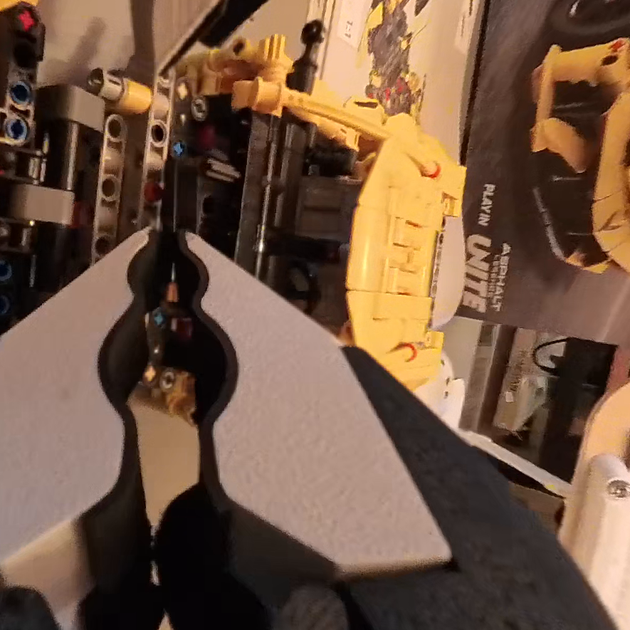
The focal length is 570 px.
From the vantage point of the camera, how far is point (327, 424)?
8.4 centimetres

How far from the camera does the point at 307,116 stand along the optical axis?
172mm

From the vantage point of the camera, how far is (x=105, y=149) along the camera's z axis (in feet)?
0.467

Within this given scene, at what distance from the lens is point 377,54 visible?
12.11 inches

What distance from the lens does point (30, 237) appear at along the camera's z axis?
121mm

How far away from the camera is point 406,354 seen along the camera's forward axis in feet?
0.693

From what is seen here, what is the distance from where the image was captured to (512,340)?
3849 millimetres

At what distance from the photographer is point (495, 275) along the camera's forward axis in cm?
46.4

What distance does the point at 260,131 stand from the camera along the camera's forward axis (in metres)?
0.163
